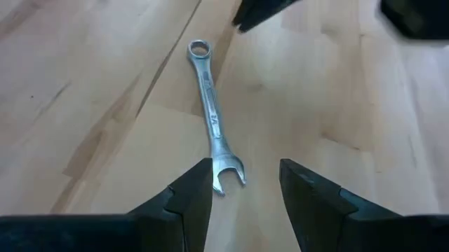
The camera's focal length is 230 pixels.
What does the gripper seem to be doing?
Reaching to pick up a wrench.
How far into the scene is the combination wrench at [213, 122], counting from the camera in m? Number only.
0.159
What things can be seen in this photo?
A silver wrench, a wooden surface, black gripper fingers, and dark blurry objects at the top.
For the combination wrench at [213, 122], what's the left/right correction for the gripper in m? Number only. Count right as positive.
-0.019
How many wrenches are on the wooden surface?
There is one wrench on the wooden surface.
